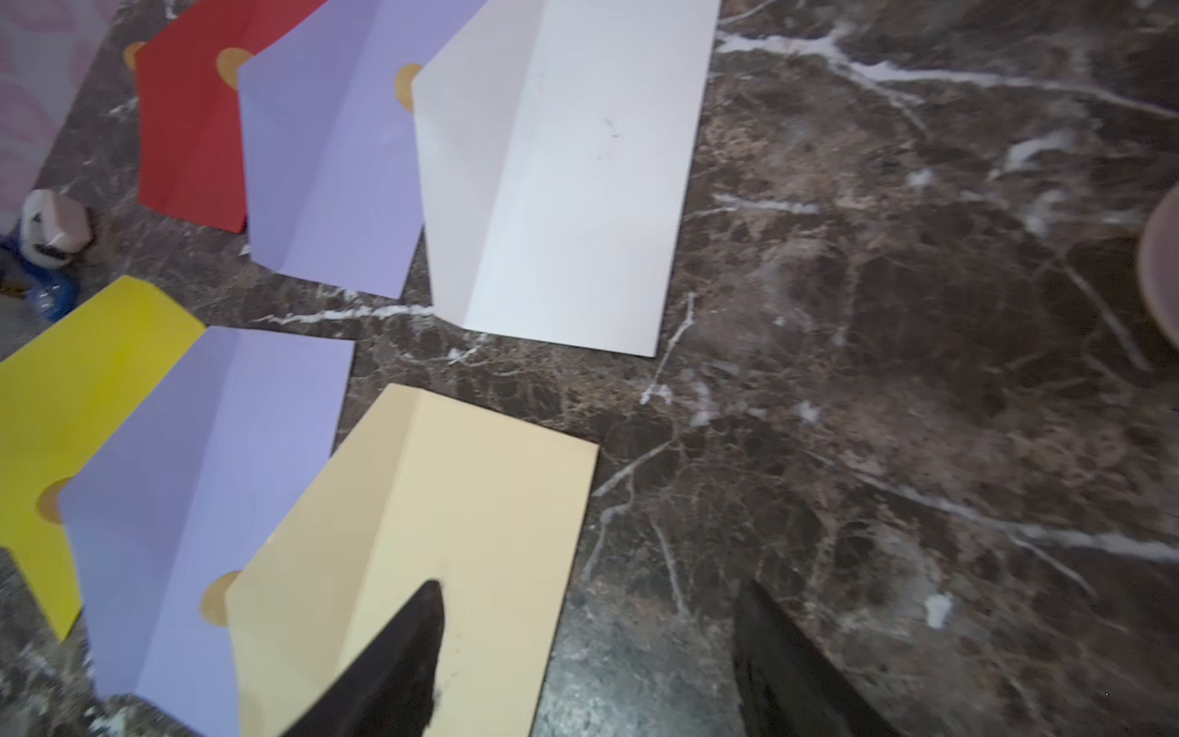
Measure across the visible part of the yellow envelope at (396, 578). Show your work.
True size ≈ 15.0 cm
Endpoints: (264, 546), (557, 618)
Size in pixels = √((557 - 264)² + (618 - 546)²) = 302 px
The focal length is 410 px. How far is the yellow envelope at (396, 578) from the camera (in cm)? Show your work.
Depth = focal length × true size / size in pixels = 410 × 15.0 / 302 = 20.4 cm
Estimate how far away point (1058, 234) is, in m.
0.16
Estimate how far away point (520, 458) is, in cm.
20.8
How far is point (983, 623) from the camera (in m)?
0.14
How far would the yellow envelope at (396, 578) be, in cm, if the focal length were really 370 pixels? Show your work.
Depth = focal length × true size / size in pixels = 370 × 15.0 / 302 = 18.4 cm
